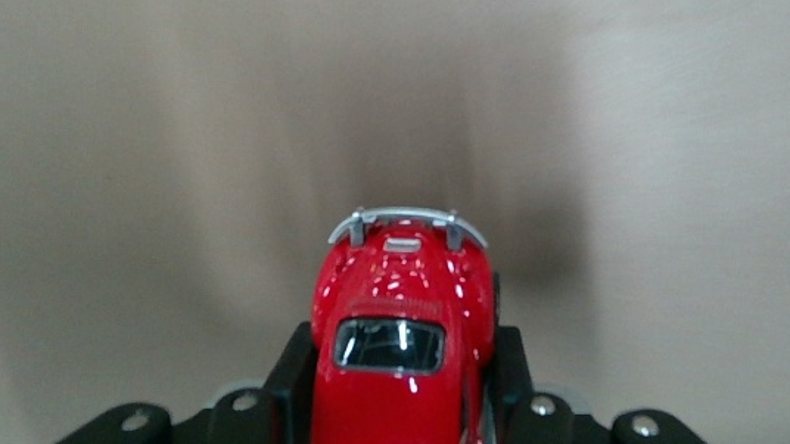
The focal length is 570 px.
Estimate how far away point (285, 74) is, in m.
0.20
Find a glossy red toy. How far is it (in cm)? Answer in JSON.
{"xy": [400, 362], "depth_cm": 12.0}
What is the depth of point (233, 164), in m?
0.21
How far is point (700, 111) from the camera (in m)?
0.18
